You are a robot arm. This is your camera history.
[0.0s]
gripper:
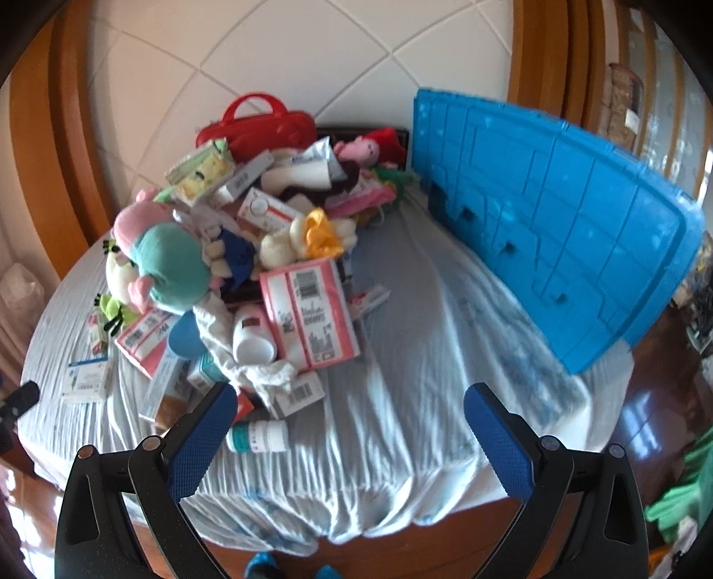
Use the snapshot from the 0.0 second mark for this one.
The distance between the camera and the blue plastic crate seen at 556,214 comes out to two hundred fifty-seven millimetres.
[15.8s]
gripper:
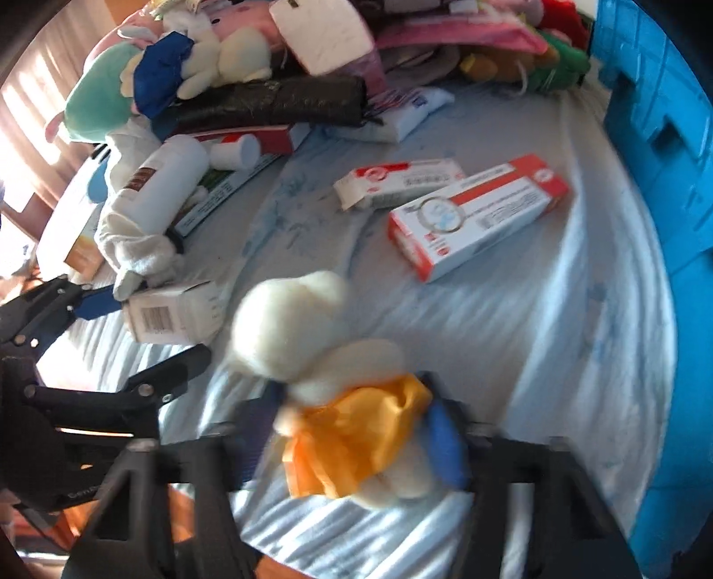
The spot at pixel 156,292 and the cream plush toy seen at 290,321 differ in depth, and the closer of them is the cream plush toy seen at 290,321.
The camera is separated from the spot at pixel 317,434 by ninety-two millimetres.
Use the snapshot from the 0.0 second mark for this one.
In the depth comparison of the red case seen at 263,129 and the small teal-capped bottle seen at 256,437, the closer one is the small teal-capped bottle.
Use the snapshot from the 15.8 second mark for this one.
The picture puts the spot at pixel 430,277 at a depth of one hundred thirty-eight millimetres.
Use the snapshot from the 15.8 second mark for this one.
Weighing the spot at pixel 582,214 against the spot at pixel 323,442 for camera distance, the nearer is the spot at pixel 323,442.
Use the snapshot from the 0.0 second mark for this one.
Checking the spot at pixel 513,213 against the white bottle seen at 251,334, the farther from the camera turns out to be the spot at pixel 513,213.
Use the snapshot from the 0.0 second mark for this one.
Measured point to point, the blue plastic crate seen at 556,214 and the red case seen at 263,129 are six hundred one millimetres apart.
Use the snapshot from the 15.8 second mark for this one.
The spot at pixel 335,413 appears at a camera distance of ninety-six millimetres.
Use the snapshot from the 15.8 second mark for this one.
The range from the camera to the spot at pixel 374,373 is one hundred three millimetres.
